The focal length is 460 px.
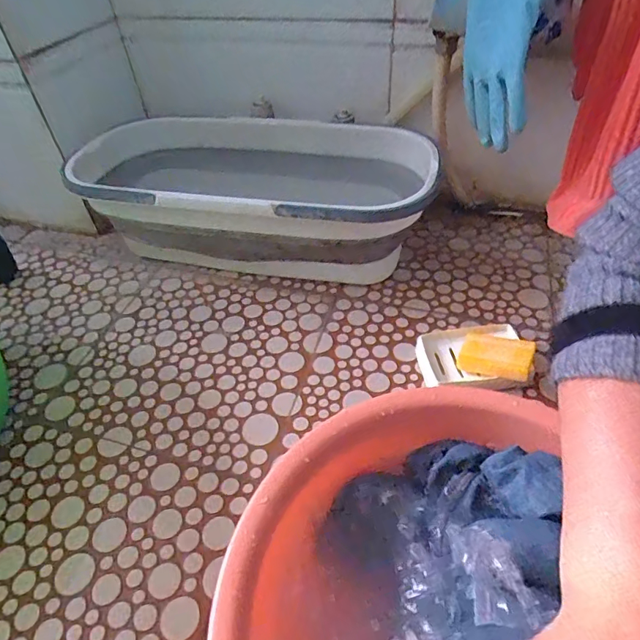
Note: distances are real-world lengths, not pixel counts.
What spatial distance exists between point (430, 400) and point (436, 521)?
0.329ft

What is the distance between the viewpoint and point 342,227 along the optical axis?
56.2cm

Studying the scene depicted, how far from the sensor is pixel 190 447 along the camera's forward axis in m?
0.525

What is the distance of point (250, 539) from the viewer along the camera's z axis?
33.2cm

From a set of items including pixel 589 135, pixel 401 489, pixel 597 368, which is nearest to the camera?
pixel 597 368

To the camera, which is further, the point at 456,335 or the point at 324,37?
the point at 324,37

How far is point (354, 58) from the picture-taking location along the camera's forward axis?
782 mm

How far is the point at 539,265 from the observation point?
0.718 metres

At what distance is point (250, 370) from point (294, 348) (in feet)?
0.218

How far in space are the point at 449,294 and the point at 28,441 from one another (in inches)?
22.70

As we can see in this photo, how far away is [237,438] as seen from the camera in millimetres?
530

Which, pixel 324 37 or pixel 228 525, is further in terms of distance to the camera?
pixel 324 37

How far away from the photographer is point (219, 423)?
54.6cm

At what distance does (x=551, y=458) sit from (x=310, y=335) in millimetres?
343

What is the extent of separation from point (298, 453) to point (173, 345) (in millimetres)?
323

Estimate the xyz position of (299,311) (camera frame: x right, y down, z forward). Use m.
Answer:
(-0.030, -0.012, 0.671)

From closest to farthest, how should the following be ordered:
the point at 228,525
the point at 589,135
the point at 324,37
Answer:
the point at 228,525
the point at 589,135
the point at 324,37

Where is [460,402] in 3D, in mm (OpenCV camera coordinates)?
(124, 73, 406)

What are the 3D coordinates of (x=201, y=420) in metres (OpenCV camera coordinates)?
(-0.141, 0.120, 0.548)

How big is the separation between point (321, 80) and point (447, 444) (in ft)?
2.231

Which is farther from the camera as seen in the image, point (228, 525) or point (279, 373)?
point (279, 373)

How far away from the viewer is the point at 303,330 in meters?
0.641

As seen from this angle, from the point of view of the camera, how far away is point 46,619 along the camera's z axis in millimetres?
409
